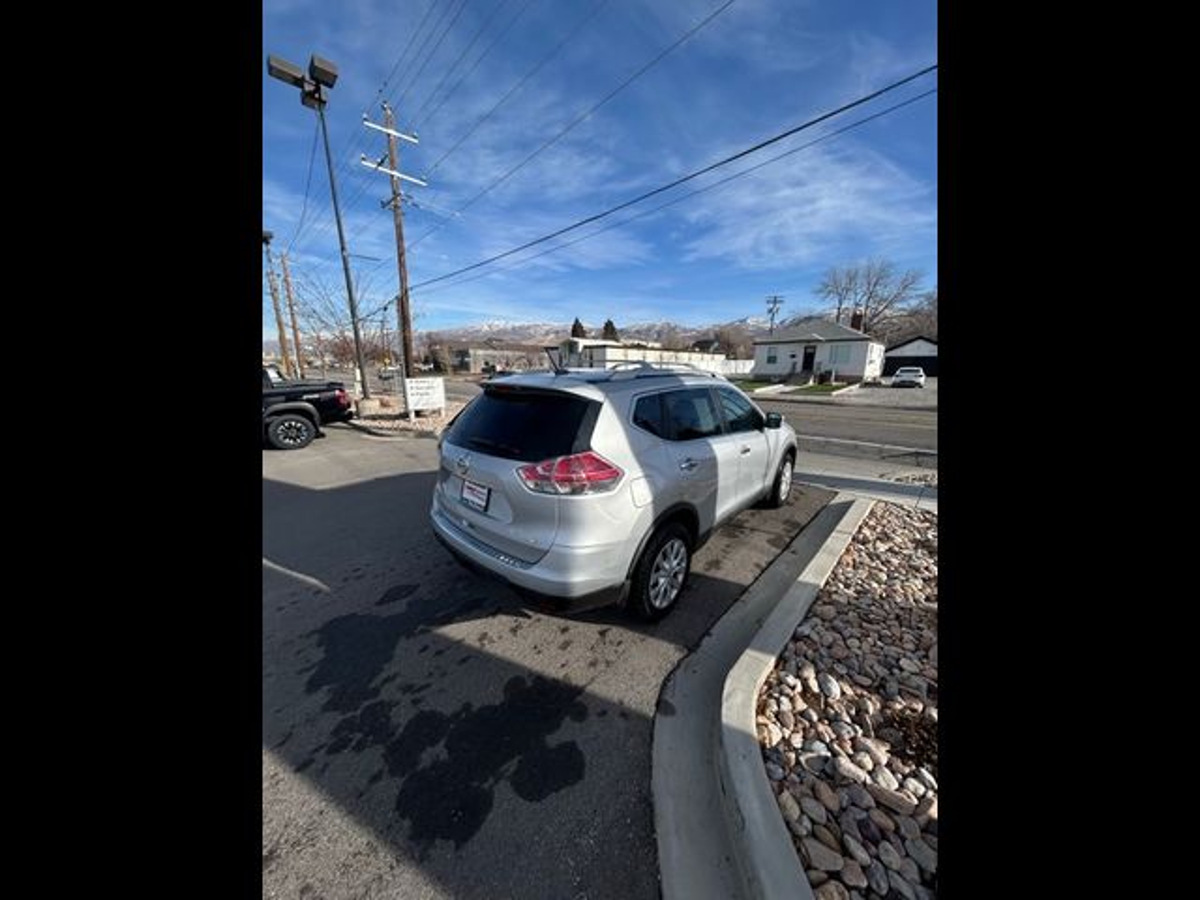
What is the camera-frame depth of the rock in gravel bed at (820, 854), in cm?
171.9
